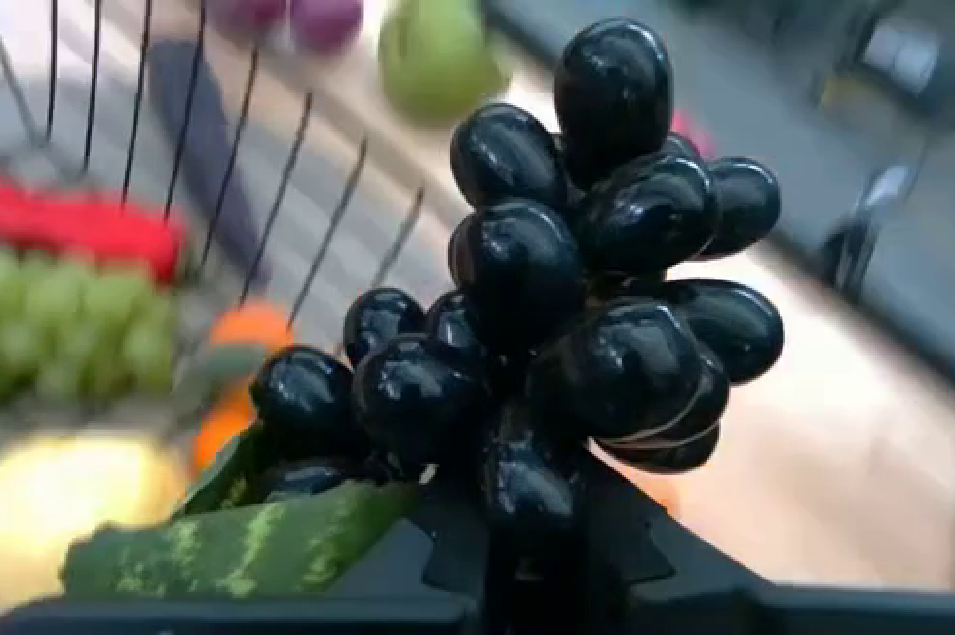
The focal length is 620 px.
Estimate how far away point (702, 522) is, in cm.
35.7
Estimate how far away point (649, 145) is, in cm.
9.4
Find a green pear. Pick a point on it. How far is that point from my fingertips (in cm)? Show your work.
Where the fingertips would meet: pixel (508, 454), depth ≈ 10.9 cm
Green pear: pixel (443, 74), depth ≈ 39.1 cm
Ahead = object depth − fingertip depth = 39.1 − 10.9 = 28.2 cm
Right of the fingertips ≈ -1.4 cm
Down from the fingertips ≈ -19.1 cm
Total distance = √(ahead² + right² + down²) = √(28.2² + (-1.4)² + (-19.1)²) = 34.1 cm
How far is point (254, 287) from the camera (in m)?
0.326
